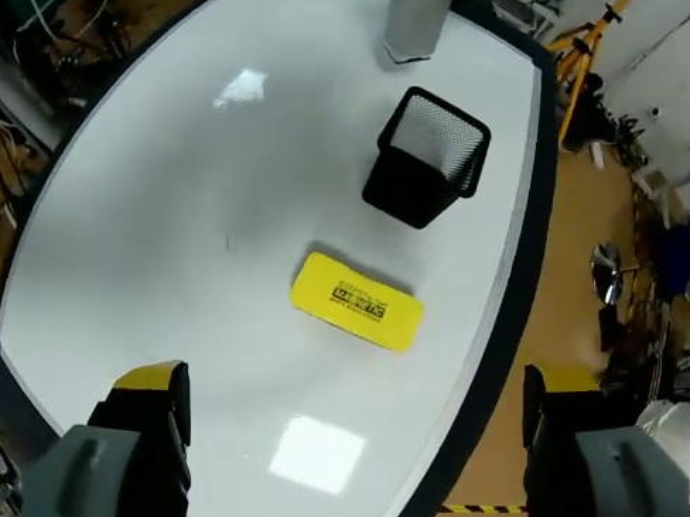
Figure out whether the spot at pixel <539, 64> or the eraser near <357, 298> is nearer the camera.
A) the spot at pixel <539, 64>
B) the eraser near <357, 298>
B) the eraser near <357, 298>
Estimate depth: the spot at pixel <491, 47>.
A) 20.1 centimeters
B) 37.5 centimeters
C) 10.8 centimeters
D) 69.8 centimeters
B) 37.5 centimeters
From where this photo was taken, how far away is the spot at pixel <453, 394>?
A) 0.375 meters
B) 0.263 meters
B) 0.263 meters
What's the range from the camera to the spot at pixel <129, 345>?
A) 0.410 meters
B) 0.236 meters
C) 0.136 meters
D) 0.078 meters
B) 0.236 meters
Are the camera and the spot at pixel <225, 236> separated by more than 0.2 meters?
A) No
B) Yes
B) Yes
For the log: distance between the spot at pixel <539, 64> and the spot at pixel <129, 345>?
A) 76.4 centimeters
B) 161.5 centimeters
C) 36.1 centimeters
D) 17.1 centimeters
A) 76.4 centimeters
